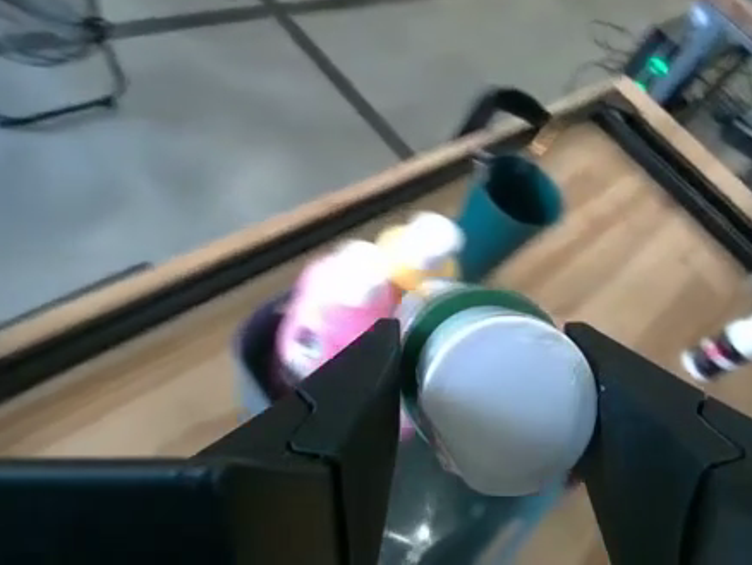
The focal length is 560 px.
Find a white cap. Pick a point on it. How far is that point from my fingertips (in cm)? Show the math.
Where the fingertips would meet: pixel (484, 357), depth ≈ 11.0 cm
White cap: pixel (431, 241), depth ≈ 30.3 cm
Ahead = object depth - fingertip depth = 30.3 - 11.0 = 19.3 cm
Right of the fingertips ≈ -1.1 cm
Down from the fingertips ≈ -2.9 cm
Distance = √(ahead² + right² + down²) = √(19.3² + (-1.1)² + (-2.9)²) = 19.5 cm
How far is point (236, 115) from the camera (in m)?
1.712
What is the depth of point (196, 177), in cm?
152.5
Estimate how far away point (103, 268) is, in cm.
128.3
